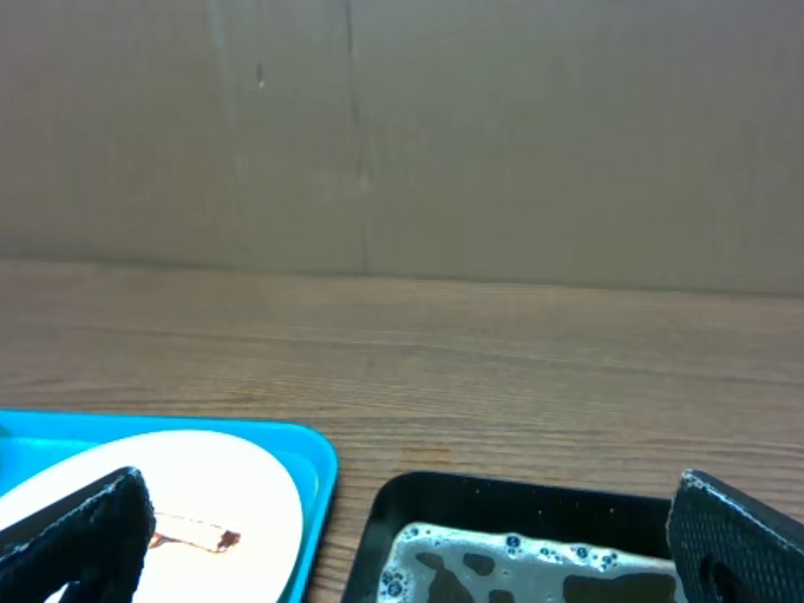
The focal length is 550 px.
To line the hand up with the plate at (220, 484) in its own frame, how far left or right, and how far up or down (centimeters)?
Left: 12.0 centimeters and down: 17.8 centimeters.

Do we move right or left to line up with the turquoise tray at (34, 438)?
Left.

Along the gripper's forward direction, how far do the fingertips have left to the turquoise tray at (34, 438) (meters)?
0.243 meters.

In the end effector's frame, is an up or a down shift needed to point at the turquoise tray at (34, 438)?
Down.

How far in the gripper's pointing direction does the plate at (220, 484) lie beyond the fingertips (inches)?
7.5 inches.

